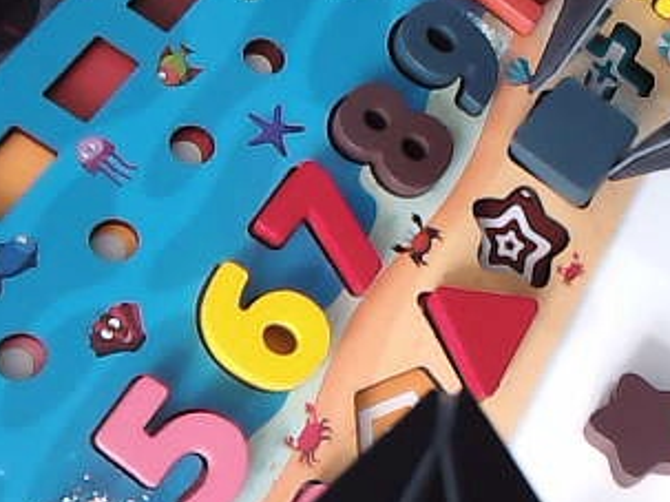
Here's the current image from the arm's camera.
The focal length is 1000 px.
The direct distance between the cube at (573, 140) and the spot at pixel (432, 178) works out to 0.047 m.
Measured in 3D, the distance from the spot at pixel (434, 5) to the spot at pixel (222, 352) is 0.132 m.
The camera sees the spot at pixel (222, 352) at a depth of 0.279 m.
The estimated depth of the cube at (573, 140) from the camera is 0.310 m.
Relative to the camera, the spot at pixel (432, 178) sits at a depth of 0.306 m.
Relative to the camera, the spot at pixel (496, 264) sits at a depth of 0.314 m.
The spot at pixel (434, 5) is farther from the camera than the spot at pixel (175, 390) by 0.049 m.
